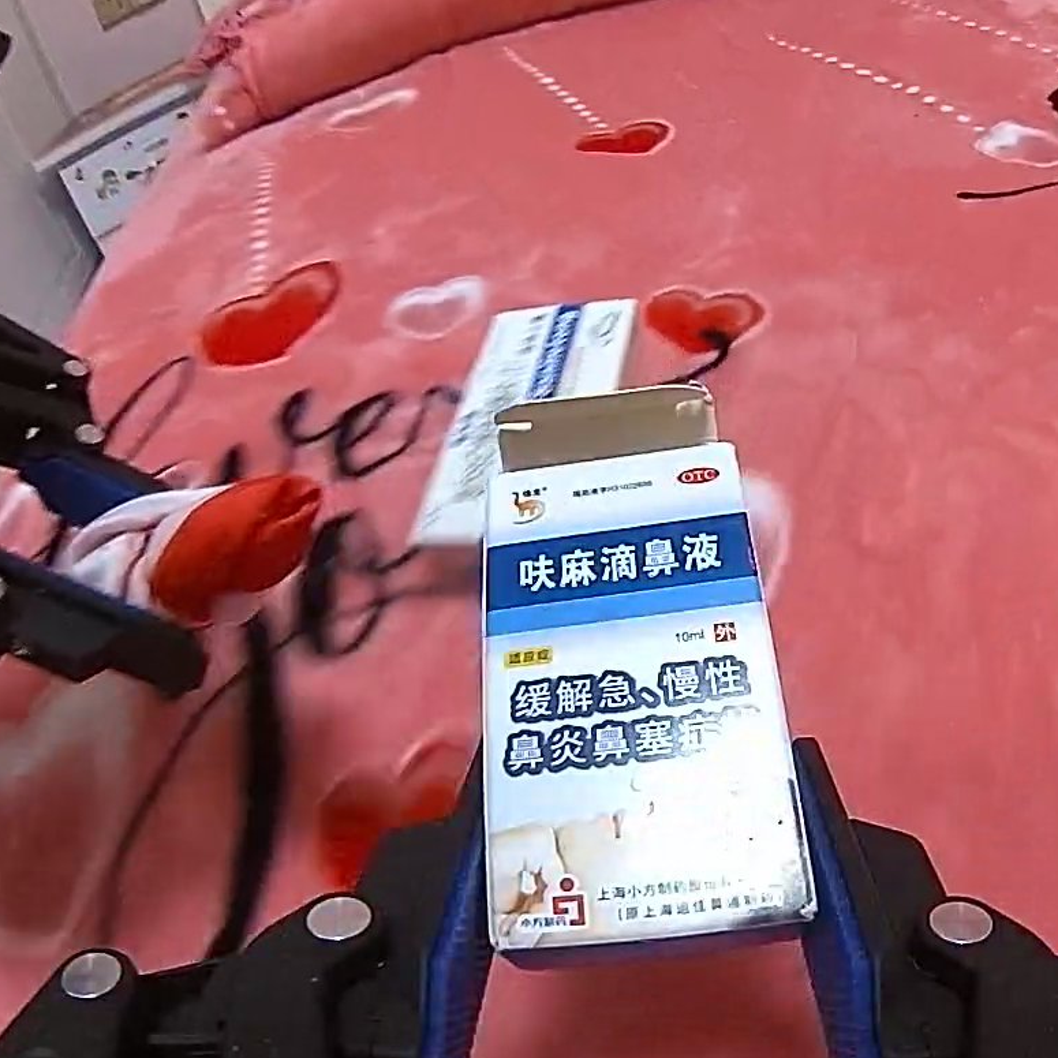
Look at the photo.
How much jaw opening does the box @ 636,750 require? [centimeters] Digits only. 3.5
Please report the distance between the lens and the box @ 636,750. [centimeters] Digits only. 9.5
